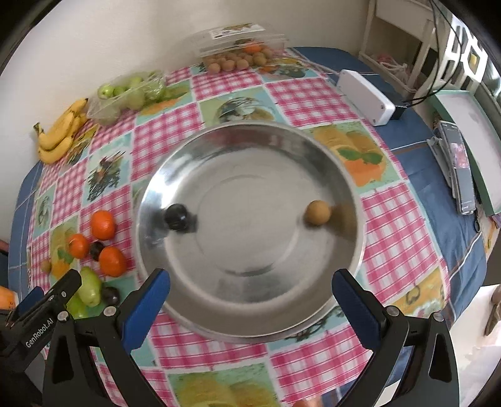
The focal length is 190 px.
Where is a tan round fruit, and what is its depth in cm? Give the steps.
Pixel: (317, 213)
Endpoints: (314, 224), (322, 200)
Apparent size = √((322 - 314)² + (224 - 200)²) = 25 px
Real size ≈ 2.5 cm
Distance = focal length · real size / apparent size = 190 · 2.5 / 25 = 19.0 cm
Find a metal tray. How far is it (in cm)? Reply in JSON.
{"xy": [251, 274], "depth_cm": 18.3}
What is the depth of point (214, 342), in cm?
15.9
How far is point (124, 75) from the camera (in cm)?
28.5
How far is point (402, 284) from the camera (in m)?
0.157
